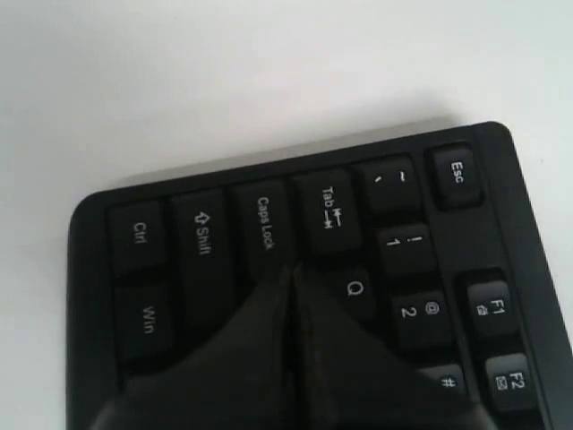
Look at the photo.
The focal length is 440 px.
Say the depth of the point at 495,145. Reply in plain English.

The point at 495,145 sits about 12.9cm away.

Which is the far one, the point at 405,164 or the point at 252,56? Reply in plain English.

The point at 252,56 sits farther back.

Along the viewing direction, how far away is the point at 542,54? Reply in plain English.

Roughly 15.3cm from the viewpoint.

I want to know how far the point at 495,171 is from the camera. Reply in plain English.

Somewhere near 12.8cm.

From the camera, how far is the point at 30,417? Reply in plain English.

About 13.5cm from the camera.

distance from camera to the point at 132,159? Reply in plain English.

The camera is 15.0cm from the point at 132,159.

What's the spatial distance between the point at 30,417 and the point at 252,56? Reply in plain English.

Straight line: 13.6cm.

